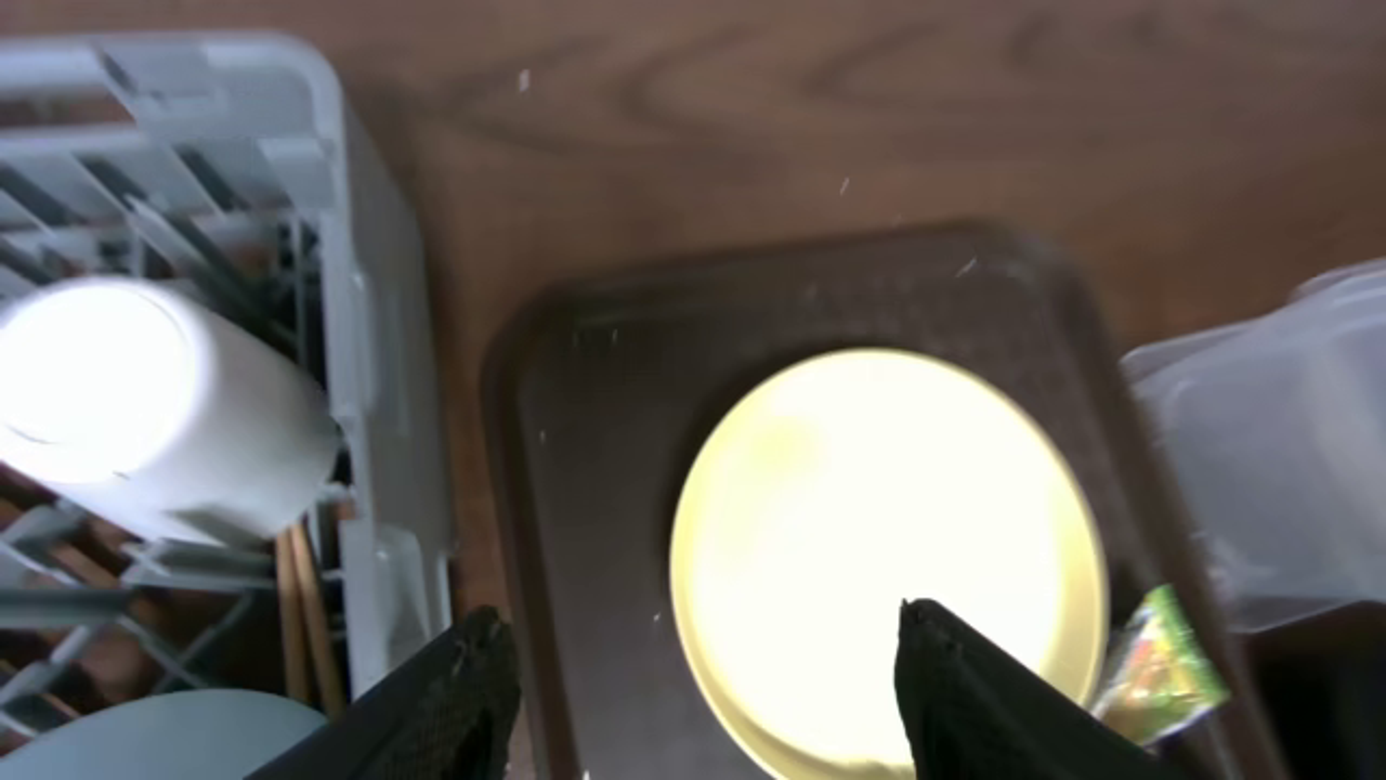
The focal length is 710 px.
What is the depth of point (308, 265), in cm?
29.3
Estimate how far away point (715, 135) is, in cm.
35.7
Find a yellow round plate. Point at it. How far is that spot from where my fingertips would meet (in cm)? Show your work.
Where the fingertips would meet: at (691, 640), depth ≈ 9.5 cm
Yellow round plate: at (882, 490), depth ≈ 31.2 cm
Forward = object depth − fingertip depth = 31.2 − 9.5 = 21.7 cm
Right of the fingertips ≈ 8.2 cm
Down from the fingertips ≈ 1.0 cm
Distance = √(forward² + right² + down²) = √(21.7² + 8.2² + 1.0²) = 23.2 cm
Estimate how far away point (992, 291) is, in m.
0.354
